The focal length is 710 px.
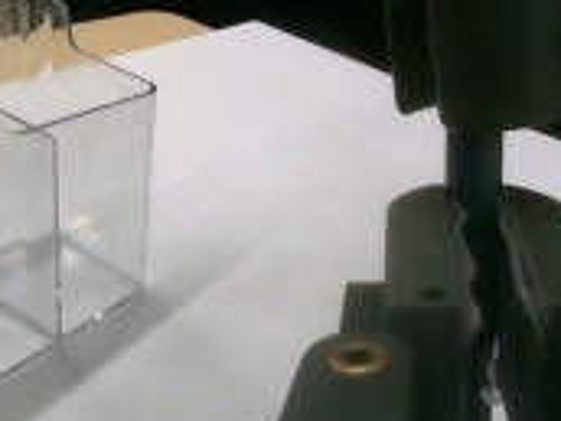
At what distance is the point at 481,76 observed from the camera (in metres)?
0.080

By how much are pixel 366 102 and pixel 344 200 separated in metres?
0.132

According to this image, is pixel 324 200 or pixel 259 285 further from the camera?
pixel 324 200

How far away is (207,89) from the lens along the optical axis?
1.494 ft

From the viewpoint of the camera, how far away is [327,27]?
40.84 inches

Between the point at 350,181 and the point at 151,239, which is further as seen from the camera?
the point at 350,181

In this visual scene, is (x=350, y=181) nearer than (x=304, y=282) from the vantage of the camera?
No

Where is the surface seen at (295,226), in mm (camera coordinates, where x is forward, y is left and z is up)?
(338, -8, -8)

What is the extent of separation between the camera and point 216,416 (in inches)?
9.38

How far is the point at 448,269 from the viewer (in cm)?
6.8

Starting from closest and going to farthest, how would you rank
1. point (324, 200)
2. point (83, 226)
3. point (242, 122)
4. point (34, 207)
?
point (34, 207), point (83, 226), point (324, 200), point (242, 122)

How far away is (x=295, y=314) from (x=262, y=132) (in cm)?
15.8

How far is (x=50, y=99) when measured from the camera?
266 mm

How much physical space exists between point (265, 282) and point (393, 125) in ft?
0.625

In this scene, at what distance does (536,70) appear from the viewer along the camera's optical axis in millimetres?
78

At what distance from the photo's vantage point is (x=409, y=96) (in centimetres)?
10.3

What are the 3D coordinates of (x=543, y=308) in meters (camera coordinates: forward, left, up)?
(0.061, -0.024, -0.009)

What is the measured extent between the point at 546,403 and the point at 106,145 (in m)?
0.192

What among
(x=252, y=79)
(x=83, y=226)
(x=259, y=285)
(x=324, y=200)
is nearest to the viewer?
(x=83, y=226)

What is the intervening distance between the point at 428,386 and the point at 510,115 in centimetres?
3.4

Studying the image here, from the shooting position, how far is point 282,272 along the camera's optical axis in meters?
0.308

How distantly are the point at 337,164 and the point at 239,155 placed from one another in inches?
2.12

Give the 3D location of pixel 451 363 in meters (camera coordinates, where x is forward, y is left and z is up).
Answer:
(0.063, -0.016, -0.014)
